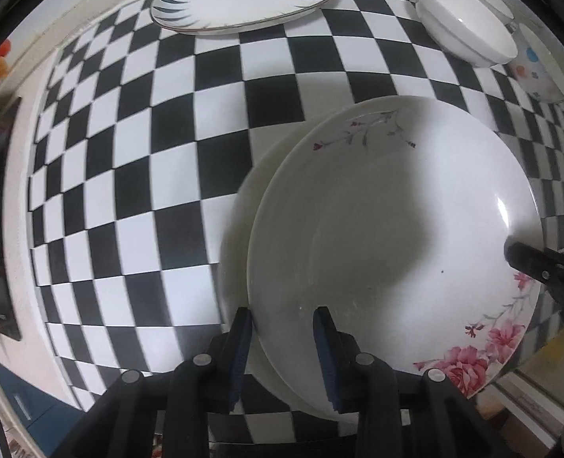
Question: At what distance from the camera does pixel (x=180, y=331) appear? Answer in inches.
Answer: ~7in

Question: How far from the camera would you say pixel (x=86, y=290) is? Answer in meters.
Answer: ~0.18m

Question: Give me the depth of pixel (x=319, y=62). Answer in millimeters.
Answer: ~165mm

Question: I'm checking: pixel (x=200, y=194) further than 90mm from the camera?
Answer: yes

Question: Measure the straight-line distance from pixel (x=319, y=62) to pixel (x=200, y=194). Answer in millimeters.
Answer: ~145mm

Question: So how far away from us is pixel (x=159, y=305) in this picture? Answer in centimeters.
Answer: ~17cm

